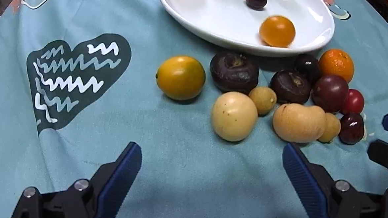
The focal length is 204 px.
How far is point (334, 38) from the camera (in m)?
0.28
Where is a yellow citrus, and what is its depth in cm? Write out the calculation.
Position in the image: (181, 77)
Edge pixels: (157, 68), (202, 86)
Apparent span = sqrt((202 - 157)**2 + (86 - 68)**2) = 48 px
Physical span ~ 4.1 cm
Distance from the camera = focal length * physical span / apparent span = 204 * 4.1 / 48 = 17.4 cm
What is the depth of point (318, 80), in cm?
18.5
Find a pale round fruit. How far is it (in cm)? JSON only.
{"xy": [234, 120], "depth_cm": 14.3}
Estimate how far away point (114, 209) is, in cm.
7.0
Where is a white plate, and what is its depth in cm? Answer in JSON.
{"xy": [218, 24], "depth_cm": 24.5}
